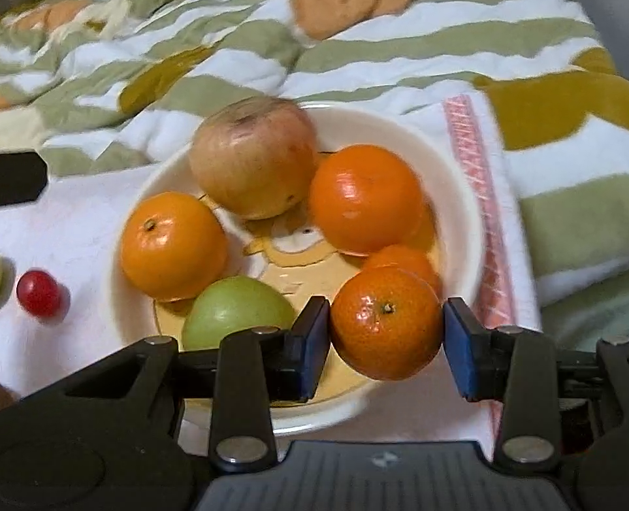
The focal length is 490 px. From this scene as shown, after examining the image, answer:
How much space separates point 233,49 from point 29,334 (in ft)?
1.761

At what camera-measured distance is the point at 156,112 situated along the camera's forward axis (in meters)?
0.625

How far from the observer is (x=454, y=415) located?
0.206m

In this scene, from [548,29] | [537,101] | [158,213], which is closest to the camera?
[158,213]

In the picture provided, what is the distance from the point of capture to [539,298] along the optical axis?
0.415 m

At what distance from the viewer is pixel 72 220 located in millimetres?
338

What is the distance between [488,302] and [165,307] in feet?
0.566

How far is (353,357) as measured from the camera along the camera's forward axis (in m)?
0.135

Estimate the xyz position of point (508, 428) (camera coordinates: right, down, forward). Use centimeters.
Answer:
(2.7, 2.6, 6.4)

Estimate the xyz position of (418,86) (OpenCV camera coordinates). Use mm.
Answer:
(127, -210, 575)

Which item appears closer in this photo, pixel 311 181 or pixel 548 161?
pixel 311 181

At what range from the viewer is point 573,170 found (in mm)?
379

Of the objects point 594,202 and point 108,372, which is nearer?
point 108,372

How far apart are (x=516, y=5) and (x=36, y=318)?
759 millimetres

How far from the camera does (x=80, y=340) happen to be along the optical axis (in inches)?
10.88

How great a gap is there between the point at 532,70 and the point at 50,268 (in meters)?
0.609

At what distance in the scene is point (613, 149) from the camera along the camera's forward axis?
1.205 ft

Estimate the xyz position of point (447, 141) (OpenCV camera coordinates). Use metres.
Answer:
(0.088, -0.075, 0.309)

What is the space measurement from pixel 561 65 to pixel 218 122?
50.8cm

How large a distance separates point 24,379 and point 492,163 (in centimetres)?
32.7

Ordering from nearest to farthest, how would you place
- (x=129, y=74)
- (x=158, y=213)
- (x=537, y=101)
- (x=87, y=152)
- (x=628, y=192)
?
(x=158, y=213)
(x=628, y=192)
(x=537, y=101)
(x=87, y=152)
(x=129, y=74)

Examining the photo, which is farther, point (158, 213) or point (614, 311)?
point (614, 311)

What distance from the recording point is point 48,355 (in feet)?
0.903
